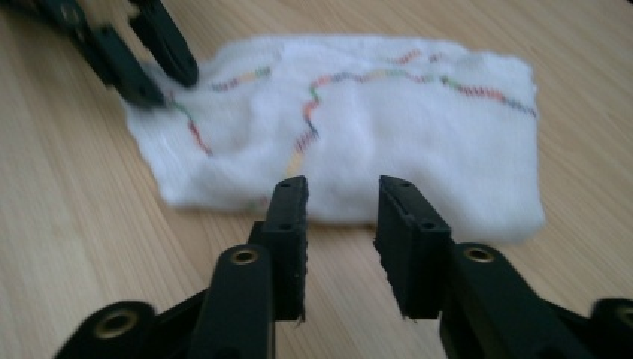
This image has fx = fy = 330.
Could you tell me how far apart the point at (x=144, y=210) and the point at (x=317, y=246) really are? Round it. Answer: I get 8 cm.
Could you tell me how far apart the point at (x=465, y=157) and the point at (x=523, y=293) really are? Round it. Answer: I get 12 cm.
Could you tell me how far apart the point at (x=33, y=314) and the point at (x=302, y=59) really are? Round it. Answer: I get 17 cm.
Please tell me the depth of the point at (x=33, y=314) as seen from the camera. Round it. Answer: I'd say 12 cm.
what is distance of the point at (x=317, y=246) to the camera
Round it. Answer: Its depth is about 15 cm.
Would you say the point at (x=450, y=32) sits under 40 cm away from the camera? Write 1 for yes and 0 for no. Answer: 1
